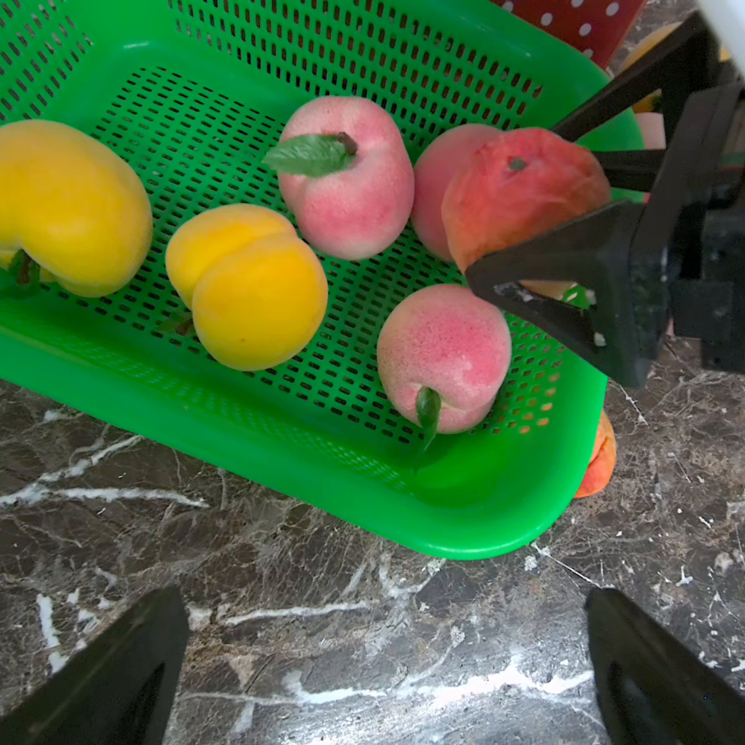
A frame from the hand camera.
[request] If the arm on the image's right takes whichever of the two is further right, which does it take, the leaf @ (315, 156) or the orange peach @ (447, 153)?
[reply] the orange peach
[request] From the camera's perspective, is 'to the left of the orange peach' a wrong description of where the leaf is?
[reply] no
